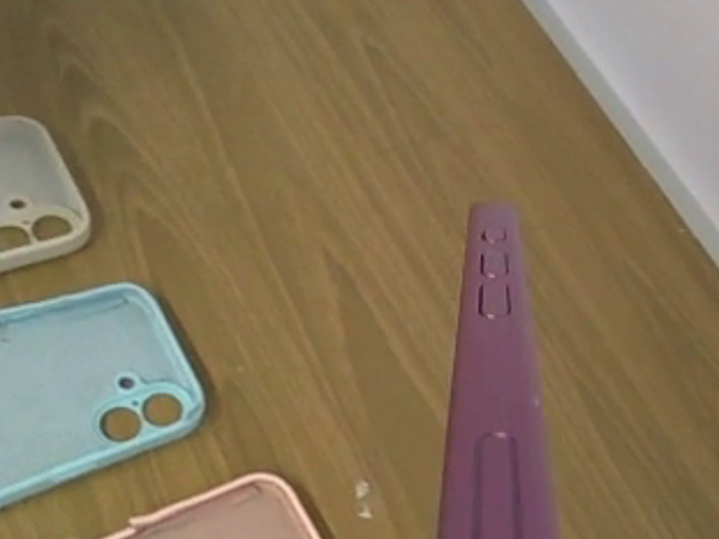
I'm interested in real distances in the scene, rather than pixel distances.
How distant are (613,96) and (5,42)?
353 millimetres

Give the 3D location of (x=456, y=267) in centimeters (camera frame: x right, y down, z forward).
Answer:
(5.1, -0.1, 46.6)

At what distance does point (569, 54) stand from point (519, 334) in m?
0.522

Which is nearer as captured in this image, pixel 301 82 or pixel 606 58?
pixel 301 82

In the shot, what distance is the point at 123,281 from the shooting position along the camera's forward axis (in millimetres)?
422

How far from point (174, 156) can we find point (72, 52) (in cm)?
8.0

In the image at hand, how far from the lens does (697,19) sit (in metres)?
0.520

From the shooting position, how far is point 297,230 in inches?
18.09

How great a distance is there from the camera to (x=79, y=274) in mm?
420

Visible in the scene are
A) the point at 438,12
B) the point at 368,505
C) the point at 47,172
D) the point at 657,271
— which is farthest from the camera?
the point at 438,12

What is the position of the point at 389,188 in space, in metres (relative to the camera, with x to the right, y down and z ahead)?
(0.017, -0.042, 0.488)

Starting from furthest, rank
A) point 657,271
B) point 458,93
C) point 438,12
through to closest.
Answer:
point 438,12 → point 458,93 → point 657,271

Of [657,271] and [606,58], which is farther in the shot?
[606,58]

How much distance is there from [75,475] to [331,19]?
311 millimetres

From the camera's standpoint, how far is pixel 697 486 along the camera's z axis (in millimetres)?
420

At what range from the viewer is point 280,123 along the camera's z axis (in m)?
0.498

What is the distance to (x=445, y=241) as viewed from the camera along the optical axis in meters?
0.475

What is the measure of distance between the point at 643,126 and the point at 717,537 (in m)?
0.280

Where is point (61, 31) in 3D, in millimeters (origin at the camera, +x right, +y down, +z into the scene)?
(-150, -121, 501)

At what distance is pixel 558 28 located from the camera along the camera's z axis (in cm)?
60.6

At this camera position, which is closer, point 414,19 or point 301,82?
point 301,82

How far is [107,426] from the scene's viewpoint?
0.380 m

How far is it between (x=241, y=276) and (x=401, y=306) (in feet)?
0.252
